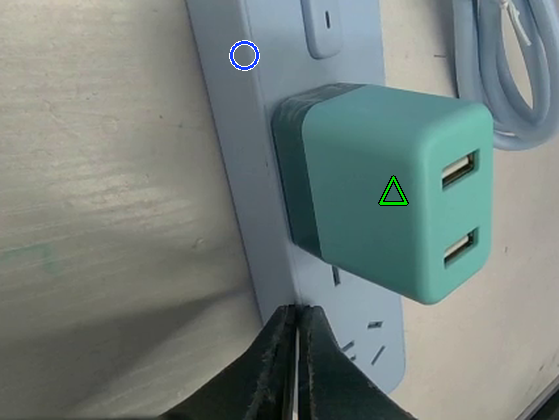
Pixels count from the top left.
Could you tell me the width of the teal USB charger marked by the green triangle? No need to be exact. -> 2 inches
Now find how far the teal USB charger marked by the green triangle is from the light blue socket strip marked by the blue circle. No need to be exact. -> 2 inches
